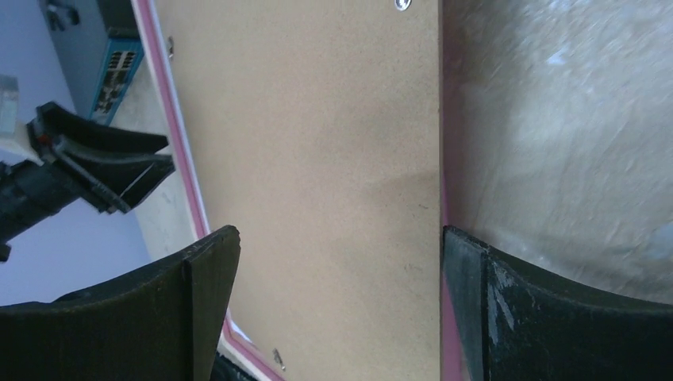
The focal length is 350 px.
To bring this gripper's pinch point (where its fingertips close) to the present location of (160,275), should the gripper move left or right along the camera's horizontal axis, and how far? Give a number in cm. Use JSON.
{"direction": "left", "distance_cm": 4.6}

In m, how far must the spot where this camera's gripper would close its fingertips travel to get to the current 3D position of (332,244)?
0.08

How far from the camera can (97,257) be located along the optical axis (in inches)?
29.00

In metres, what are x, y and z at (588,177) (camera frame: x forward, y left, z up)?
(0.120, -0.086, 0.007)

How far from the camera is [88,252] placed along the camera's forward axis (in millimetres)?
727

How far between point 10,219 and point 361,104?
364mm

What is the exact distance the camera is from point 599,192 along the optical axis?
0.390ft

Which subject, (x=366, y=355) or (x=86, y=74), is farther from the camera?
(x=86, y=74)

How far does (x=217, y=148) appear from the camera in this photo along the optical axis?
32.3 centimetres

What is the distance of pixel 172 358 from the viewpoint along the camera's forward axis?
0.09 meters

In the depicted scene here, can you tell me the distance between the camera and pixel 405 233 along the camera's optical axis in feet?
0.59

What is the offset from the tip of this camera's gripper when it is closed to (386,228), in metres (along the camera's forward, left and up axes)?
(0.040, -0.026, -0.003)

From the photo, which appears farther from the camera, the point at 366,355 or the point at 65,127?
the point at 65,127

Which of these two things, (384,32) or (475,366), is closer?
(475,366)

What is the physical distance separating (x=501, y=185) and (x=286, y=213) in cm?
16.3

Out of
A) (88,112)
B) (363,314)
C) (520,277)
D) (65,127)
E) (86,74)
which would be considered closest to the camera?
(520,277)

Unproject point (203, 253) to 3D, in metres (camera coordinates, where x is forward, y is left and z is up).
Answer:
(0.110, 0.044, -0.018)

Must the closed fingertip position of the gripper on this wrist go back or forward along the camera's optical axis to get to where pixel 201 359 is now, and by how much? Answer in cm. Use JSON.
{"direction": "back", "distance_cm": 4.0}

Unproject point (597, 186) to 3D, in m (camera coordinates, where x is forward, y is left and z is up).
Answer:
(0.119, -0.089, 0.003)

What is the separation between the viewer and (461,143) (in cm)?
15.2

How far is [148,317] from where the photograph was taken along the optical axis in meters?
0.08

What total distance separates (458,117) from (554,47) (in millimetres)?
43

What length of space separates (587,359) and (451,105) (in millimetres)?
113

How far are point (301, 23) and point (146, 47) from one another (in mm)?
243

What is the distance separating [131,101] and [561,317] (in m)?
0.62

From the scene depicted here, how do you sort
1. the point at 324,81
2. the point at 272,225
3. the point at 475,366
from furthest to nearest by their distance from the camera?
the point at 272,225 → the point at 324,81 → the point at 475,366

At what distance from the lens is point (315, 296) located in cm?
26.6
